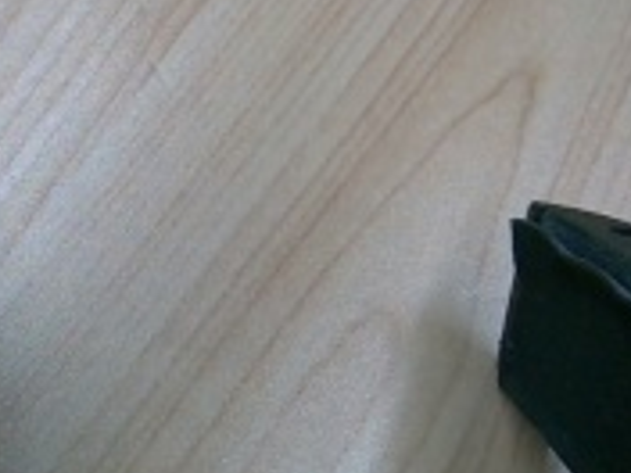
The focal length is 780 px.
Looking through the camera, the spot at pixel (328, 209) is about 11.4cm away.
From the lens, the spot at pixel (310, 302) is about 10.7cm away.
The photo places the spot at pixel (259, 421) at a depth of 9.8cm.
